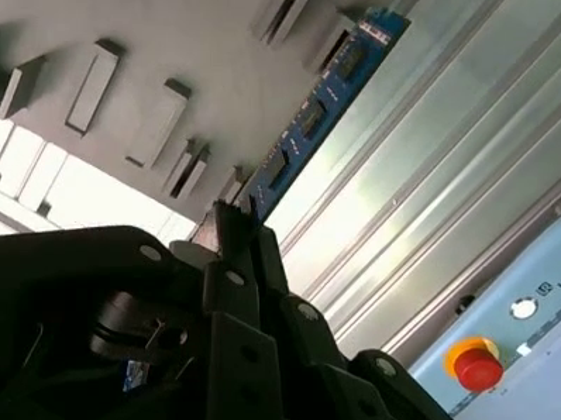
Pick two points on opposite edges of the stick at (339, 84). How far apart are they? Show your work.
Real size ≈ 6.2 cm
Edges: (255, 201), (392, 11)
Size in the image = √((392 - 255)² + (201 - 11)²) = 234 px
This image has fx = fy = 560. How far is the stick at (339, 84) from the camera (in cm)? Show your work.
Distance from the camera = focal length · real size / size in the image = 560 · 6.2 / 234 = 14.8 cm
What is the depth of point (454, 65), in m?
0.332
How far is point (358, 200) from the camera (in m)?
0.380
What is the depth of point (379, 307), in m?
0.422
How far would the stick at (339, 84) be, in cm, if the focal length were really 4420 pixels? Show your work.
Distance from the camera = focal length · real size / size in the image = 4420 · 6.2 / 234 = 117.1 cm
